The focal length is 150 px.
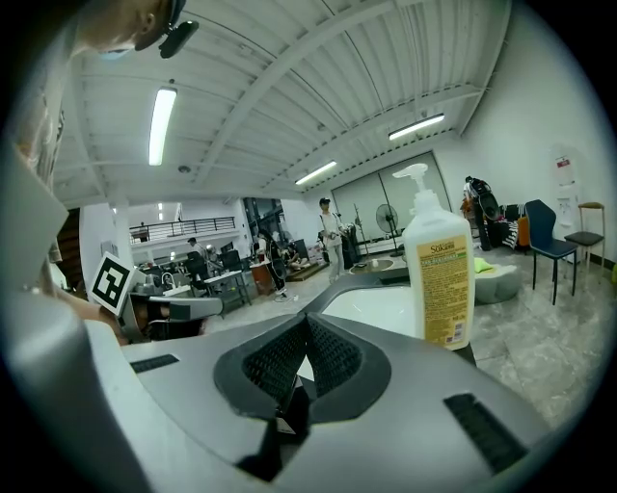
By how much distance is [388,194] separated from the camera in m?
3.980

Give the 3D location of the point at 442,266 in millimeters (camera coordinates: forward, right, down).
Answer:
(154, 181, 31)

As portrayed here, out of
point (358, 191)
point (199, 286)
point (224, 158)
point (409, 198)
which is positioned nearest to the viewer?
point (224, 158)

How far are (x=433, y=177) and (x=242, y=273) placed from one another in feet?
18.590

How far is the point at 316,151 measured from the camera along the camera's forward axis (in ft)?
10.170

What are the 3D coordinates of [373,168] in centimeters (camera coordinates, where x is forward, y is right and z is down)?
(404.9, 206.6, -233.7)

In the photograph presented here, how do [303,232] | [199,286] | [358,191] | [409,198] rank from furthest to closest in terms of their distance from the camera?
1. [303,232]
2. [358,191]
3. [409,198]
4. [199,286]

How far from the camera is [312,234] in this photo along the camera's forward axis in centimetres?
514.7

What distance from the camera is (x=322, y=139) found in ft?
8.819

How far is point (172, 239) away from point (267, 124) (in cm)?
425.4

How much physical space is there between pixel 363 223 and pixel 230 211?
4.461 m

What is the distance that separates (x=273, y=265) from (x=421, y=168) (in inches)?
125.71

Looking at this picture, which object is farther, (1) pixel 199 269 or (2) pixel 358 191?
(2) pixel 358 191

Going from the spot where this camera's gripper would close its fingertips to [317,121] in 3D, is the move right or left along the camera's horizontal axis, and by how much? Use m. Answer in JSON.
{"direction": "right", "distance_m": 0.182}

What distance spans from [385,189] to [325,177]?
201.1 centimetres

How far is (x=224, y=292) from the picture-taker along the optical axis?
2.995 meters

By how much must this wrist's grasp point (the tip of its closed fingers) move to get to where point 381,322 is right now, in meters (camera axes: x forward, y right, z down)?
(0.251, 0.216, 0.172)

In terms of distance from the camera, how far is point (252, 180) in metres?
3.626

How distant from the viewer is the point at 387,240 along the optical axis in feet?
12.944

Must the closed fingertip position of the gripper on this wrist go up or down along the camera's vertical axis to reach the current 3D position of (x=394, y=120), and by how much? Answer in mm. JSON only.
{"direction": "up", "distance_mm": 2420}

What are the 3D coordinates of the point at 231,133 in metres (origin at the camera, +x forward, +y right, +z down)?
(1.687, -1.115, -1.616)

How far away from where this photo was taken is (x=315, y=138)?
260.6 centimetres

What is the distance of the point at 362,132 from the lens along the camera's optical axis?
240.9cm

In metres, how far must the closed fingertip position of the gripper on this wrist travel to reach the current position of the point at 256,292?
4.043

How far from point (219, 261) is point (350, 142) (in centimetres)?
446.2

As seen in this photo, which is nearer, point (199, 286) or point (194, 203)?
point (199, 286)

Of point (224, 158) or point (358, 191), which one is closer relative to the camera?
point (224, 158)
